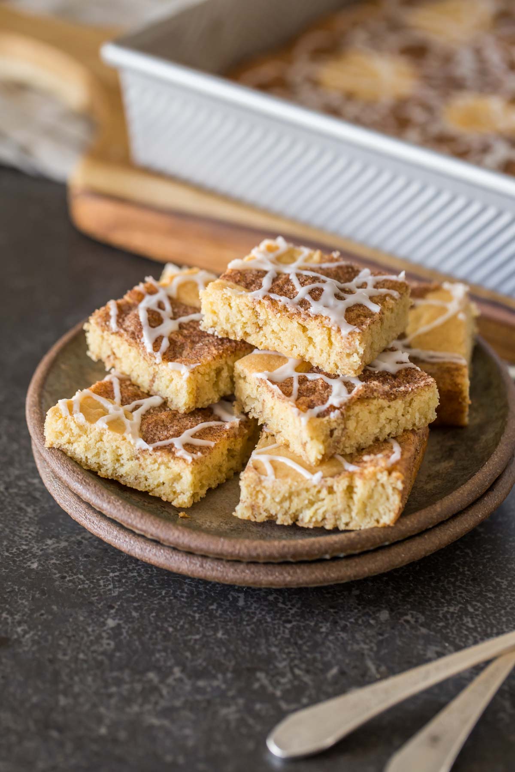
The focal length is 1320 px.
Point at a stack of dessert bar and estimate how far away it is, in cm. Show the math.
Pixel: (283, 380)
Edge pixels: (48, 414), (468, 370)
Size in the image = √((468 - 48)² + (414 - 370)²) = 422 px
Real size ≈ 15.5 cm
Distance from the camera = focal length · real size / size in the image = 1320 · 15.5 / 422 = 48.5 cm
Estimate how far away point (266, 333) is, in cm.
49.1
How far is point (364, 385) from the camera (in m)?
0.473
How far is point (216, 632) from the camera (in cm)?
45.5
